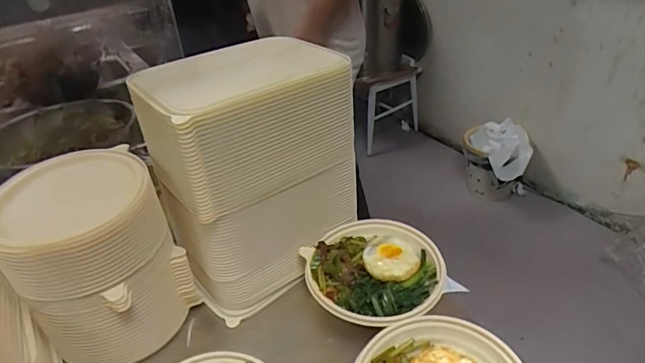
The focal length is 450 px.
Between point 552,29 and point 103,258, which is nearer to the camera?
point 103,258

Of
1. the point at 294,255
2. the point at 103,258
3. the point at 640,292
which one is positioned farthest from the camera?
the point at 640,292

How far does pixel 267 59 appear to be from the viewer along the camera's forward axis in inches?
25.35

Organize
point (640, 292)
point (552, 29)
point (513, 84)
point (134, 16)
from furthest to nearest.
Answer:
point (513, 84)
point (552, 29)
point (640, 292)
point (134, 16)

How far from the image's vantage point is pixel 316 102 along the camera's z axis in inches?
21.91

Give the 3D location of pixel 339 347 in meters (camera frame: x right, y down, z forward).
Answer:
(0.021, 0.207, 0.561)

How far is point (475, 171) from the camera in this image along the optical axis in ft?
5.996

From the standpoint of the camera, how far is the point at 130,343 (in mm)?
560

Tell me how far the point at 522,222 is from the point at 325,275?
138.9 centimetres

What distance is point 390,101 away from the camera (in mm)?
2094

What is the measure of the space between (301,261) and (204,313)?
0.507 ft

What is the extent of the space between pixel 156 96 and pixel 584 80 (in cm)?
154.1

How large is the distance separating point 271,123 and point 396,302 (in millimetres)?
263

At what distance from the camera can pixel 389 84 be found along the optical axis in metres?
2.015

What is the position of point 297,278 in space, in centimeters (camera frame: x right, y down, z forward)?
(-3.5, 13.7, 63.9)

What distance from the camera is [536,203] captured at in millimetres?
1798

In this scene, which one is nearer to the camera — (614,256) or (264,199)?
(264,199)

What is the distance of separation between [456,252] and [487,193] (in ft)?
0.917

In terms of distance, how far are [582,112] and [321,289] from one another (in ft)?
4.765

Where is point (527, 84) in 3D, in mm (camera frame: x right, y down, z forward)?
(801, -381, 1759)

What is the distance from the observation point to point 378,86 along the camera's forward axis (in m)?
2.021

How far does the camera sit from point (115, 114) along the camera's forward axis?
973 mm
